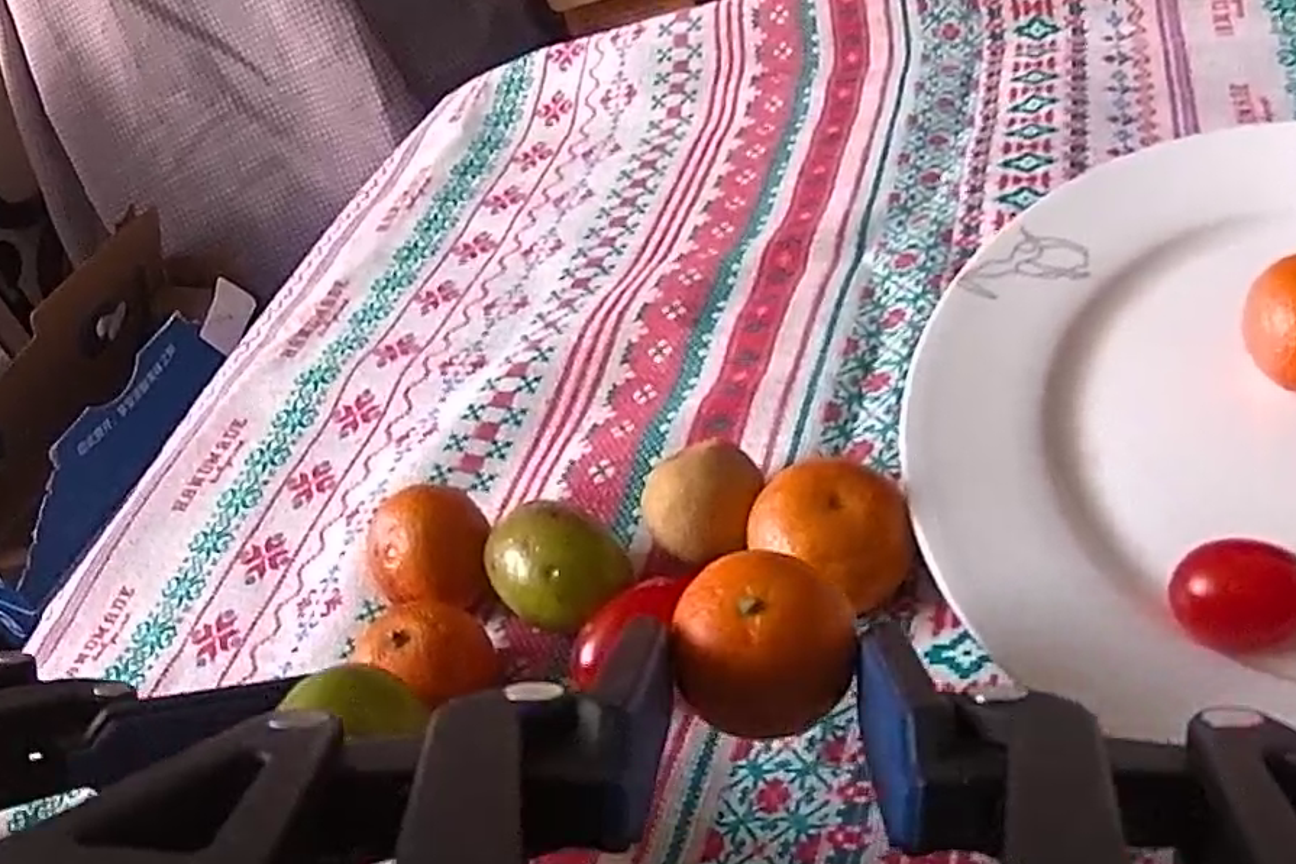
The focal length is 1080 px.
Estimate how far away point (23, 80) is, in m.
0.558
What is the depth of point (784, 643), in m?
0.135
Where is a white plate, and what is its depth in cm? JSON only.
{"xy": [1091, 427], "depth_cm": 22.8}
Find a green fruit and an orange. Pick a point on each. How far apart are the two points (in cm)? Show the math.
Green fruit: at (552, 565), depth ≈ 22.0 cm
Orange: at (760, 636), depth ≈ 13.6 cm
Gap in the image plane ≈ 4.3 cm
Depth gap = 22.0 - 13.6 = 8.4 cm
Straight-line distance = sqrt(gap in the image plane^2 + depth gap^2) = sqrt(4.3^2 + 8.4^2) = 9.4 cm
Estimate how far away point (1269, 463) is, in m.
0.206
